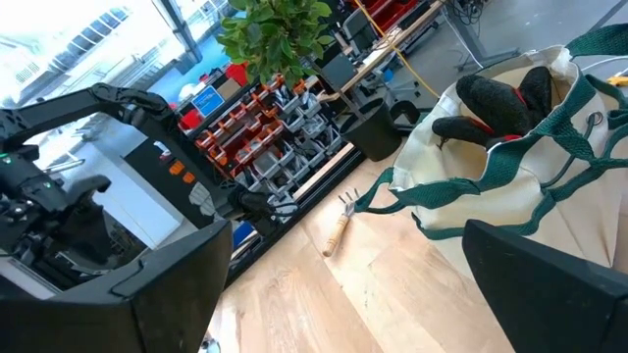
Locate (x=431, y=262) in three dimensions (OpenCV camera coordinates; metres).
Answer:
(0.137, 0.100, 0.377)

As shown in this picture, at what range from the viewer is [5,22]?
2.866 m

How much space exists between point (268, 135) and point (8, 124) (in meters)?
1.922

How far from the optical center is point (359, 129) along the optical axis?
0.659 m

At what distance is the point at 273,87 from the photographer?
2.282 m

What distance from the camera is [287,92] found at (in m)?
2.302

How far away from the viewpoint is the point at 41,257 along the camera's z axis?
1.595ft

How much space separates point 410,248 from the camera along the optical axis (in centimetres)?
42.0

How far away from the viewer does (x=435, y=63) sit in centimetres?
363.5

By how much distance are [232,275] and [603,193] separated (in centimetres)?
68.3

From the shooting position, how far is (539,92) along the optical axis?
0.274 meters

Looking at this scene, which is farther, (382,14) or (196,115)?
(382,14)

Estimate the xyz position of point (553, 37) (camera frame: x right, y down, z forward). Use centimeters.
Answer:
(187.9, -111.1, 248.1)

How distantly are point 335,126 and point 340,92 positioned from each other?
29.3 cm

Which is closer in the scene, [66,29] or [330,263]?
[330,263]

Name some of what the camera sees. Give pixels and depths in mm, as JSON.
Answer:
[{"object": "beige bag", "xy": [500, 186], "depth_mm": 203}]

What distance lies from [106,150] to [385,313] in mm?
4888

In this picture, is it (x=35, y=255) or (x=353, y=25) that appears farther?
(x=353, y=25)
